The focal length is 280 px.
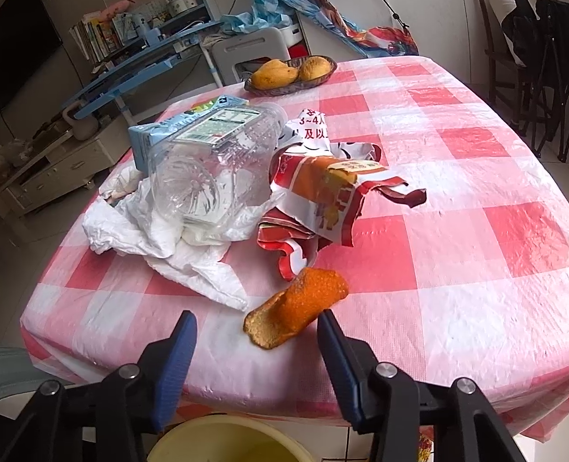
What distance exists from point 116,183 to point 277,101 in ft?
0.753

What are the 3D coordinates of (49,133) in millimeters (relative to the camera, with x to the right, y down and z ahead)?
(-1508, -683, 1271)

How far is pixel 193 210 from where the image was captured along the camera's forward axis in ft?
0.551

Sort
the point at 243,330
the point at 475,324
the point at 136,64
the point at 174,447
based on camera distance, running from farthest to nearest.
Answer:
the point at 136,64
the point at 174,447
the point at 243,330
the point at 475,324

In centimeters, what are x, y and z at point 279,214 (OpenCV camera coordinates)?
(-0.3, -1.0, 15.9)

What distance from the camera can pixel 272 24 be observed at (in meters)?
0.903

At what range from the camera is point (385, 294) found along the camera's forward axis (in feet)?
0.421

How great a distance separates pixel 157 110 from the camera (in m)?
1.296

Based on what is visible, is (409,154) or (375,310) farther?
(409,154)

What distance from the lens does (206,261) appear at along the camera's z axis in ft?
0.546

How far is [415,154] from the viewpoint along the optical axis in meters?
0.199

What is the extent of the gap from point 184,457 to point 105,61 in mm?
1672

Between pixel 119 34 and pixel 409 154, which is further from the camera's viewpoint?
pixel 119 34

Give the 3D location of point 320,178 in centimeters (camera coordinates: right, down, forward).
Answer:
(2.0, -2.9, 15.1)

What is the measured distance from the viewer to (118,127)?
1.328 metres

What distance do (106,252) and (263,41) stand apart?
1084 millimetres

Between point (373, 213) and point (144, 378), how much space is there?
15.0 cm

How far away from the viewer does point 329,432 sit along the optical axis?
40.4 centimetres

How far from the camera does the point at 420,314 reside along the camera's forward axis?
0.115 meters

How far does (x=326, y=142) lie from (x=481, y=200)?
11.6 cm

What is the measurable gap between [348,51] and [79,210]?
5.410 feet

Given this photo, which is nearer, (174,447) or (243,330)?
(243,330)

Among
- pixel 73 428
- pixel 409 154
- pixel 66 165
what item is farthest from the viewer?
pixel 66 165
